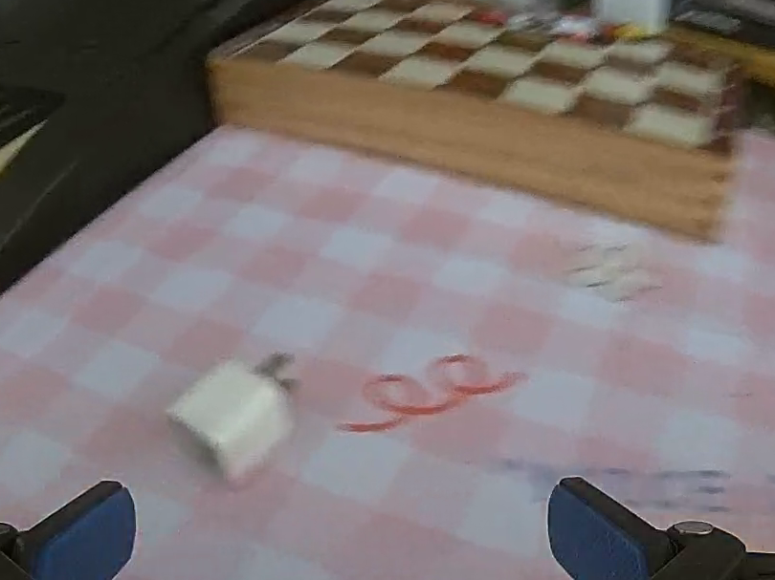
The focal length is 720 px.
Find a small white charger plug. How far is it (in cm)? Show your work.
Pixel: (237, 418)
Edge pixels: (212, 369), (280, 444)
Apparent size = sqrt((280 - 212)**2 + (444 - 369)**2) = 101 px
Physical size ~ 3.4 cm
Distance = focal length * physical size / apparent size = 720 * 3.4 / 101 = 24.2 cm
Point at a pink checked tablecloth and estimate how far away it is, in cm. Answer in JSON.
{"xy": [438, 250], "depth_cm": 30.5}
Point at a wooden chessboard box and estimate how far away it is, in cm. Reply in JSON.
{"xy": [486, 78], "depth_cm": 32.9}
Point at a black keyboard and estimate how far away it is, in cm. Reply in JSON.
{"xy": [8, 59], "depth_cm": 45.7}
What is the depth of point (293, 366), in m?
0.262
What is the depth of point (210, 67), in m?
0.386
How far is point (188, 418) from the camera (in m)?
0.227
